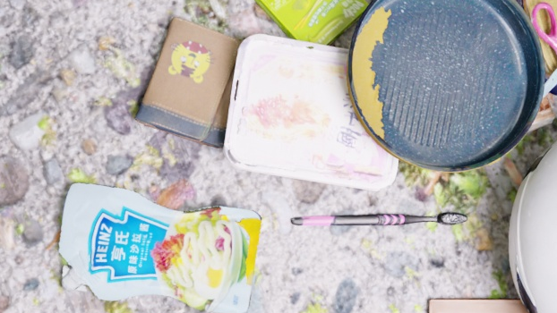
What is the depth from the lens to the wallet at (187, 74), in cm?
82.9
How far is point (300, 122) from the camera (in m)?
0.80
